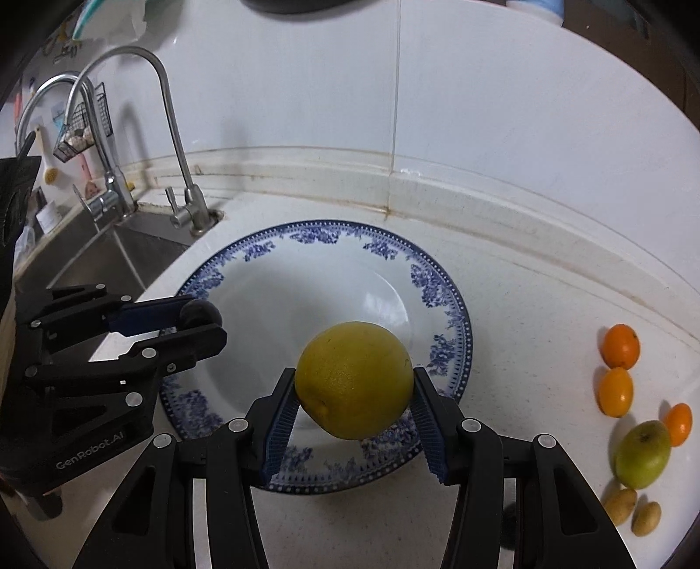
The camera is separated from the spot at (470,435) by 69 mm.
Relative to the camera, the spot at (481,307) sits at a depth of 194 mm.
Of the spot at (530,390) and the spot at (519,278), the lower depth value goes to the spot at (530,390).
